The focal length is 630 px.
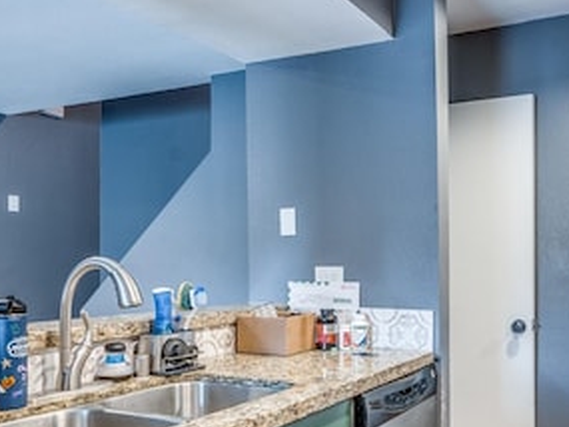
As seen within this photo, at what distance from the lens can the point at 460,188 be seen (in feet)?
10.1

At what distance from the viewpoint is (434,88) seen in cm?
238

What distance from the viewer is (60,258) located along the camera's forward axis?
540cm

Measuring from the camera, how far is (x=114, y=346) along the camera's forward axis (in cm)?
189

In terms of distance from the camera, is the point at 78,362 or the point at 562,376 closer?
the point at 78,362

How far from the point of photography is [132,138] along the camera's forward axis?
4.63m

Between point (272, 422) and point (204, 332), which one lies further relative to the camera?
point (204, 332)

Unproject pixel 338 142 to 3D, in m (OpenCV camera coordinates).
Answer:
(0.23, -0.29, 2.63)

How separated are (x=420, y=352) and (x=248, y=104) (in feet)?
4.41

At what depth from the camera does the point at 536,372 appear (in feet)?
9.33

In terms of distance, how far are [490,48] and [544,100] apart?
0.39 m

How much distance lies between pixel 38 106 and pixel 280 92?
2.67 m

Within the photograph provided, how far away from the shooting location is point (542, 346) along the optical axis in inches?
112

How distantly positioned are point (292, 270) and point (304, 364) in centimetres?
65

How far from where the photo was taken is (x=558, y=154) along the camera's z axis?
287cm

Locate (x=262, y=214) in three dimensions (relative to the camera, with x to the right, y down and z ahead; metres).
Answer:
(-0.08, 0.01, 2.83)

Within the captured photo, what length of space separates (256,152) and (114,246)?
213 centimetres

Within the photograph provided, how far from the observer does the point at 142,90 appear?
4291 mm

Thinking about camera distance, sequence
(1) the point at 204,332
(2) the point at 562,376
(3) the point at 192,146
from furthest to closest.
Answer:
(3) the point at 192,146 > (2) the point at 562,376 > (1) the point at 204,332

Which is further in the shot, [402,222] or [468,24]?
[468,24]

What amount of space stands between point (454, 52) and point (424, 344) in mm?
1613

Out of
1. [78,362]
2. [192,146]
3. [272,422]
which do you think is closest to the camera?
[272,422]

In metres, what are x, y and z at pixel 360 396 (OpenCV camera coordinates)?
(0.23, 0.54, 1.83)
